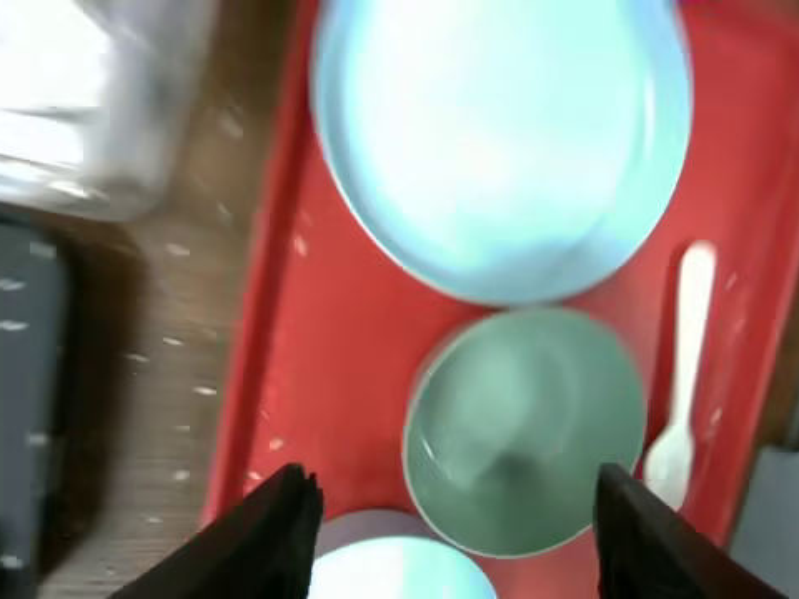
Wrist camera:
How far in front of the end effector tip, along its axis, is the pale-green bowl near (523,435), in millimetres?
159 mm
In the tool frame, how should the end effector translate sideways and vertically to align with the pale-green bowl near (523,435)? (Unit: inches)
1.4 in to the right, 4.7 in down
